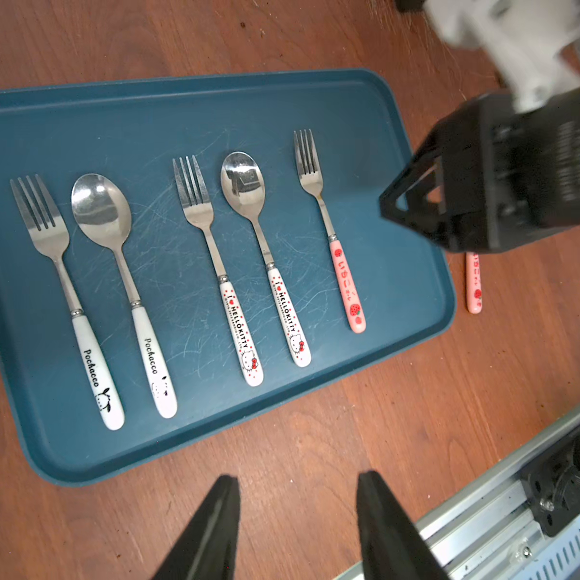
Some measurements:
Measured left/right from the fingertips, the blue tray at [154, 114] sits 12.3 cm to the left.
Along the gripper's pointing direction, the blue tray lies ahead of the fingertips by 24.2 cm.
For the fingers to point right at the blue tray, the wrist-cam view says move up.
